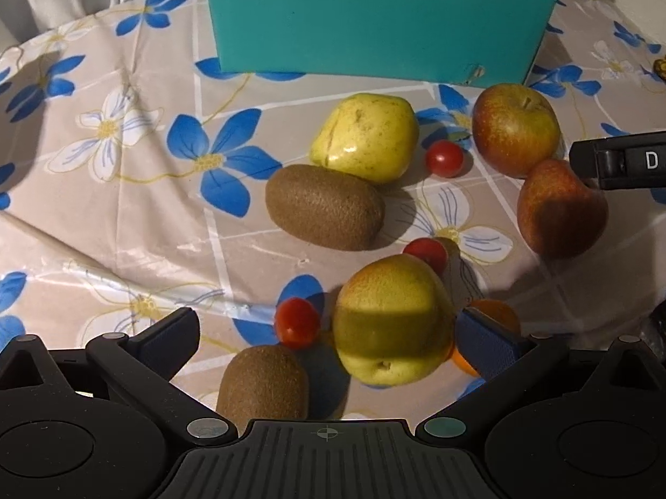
If someone wrote a plus sign in front of their answer for the length of the kiwi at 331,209 minus the length of the cherry tomato at 296,321, did they err? Answer in JSON. -> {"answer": "no"}
To make the centring error on the cloth at 104,202 worse, should the camera be rotated right or left? Answer in JSON. -> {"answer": "right"}
